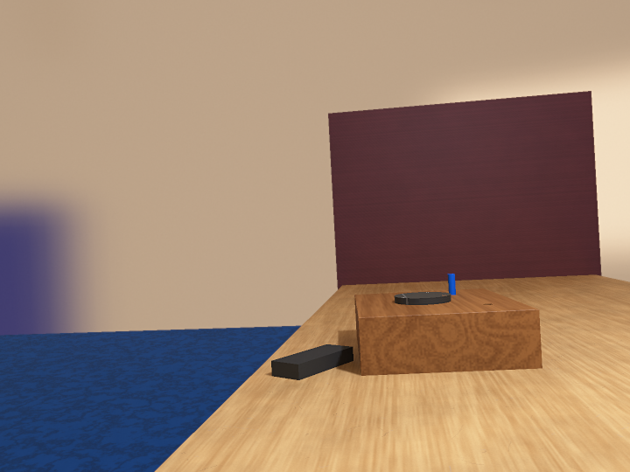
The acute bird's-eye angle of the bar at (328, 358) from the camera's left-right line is 51°.
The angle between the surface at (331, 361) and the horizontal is 90°.
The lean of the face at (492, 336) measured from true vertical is 0°.
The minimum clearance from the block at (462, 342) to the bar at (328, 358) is 0.6 cm.
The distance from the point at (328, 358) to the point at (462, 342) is 11.6 cm.
